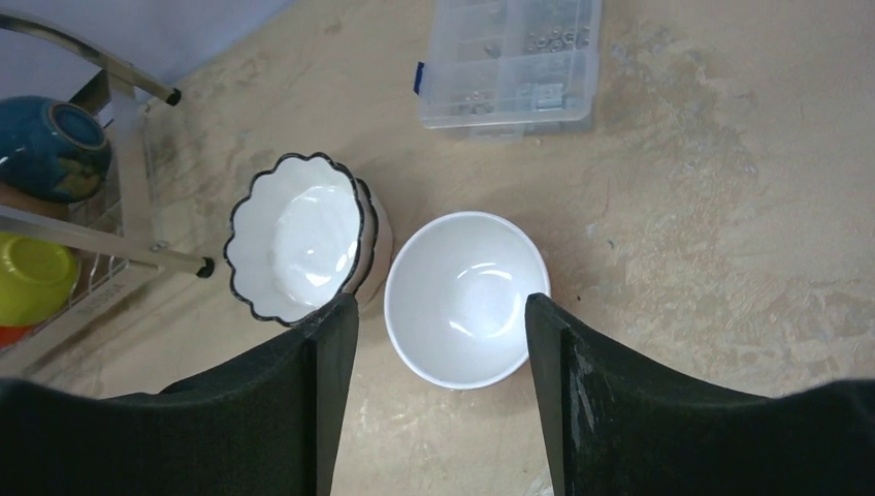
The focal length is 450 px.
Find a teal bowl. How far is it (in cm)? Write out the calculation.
Position in the image: (56, 150)
Edge pixels: (56, 100), (56, 202)
Size in the image = 202 - 100 = 102 px
True size ≈ 10.9 cm
Depth = focal length * true size / size in the image = 450 * 10.9 / 102 = 48.1 cm
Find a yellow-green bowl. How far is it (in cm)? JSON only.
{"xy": [37, 264], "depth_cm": 47.0}
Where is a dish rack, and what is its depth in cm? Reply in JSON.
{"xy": [89, 237], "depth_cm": 38.1}
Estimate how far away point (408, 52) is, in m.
0.433
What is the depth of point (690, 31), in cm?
32.3
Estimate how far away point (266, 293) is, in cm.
38.1
